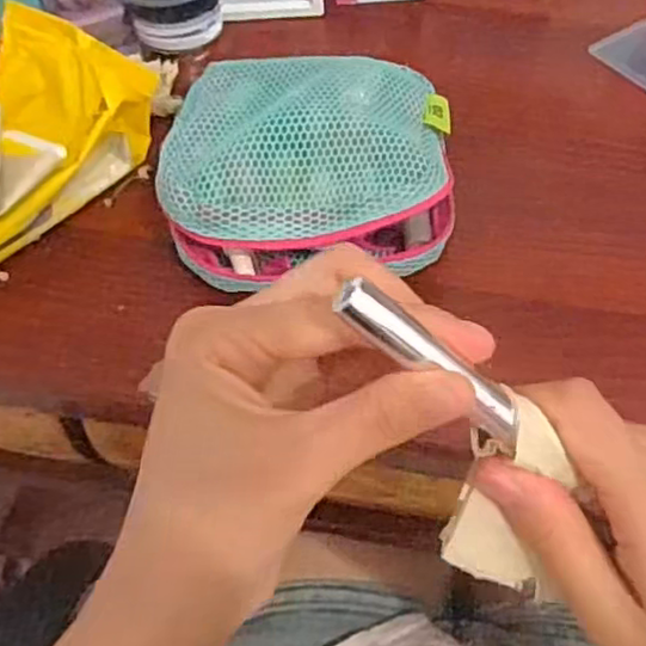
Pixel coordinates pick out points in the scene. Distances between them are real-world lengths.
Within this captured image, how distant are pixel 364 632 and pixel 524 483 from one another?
340 millimetres

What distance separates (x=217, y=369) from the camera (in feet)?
0.730

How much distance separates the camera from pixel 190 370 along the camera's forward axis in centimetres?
22.5

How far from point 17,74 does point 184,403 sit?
0.996 feet

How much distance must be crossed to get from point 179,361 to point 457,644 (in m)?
0.349

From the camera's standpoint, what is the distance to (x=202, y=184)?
14.83 inches

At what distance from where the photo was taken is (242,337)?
0.733ft

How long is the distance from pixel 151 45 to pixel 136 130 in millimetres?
87

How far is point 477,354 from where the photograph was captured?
8.31 inches

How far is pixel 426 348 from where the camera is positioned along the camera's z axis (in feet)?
0.669

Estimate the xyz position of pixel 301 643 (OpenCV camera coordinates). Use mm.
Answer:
(-7, 196, 520)

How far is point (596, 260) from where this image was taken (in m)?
0.445

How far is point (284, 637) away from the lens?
20.34 inches

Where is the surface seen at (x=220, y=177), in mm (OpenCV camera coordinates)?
(-47, -73, 380)

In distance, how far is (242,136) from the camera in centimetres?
39.5

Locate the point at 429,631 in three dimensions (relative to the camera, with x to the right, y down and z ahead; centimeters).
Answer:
(7.3, 19.3, 51.2)
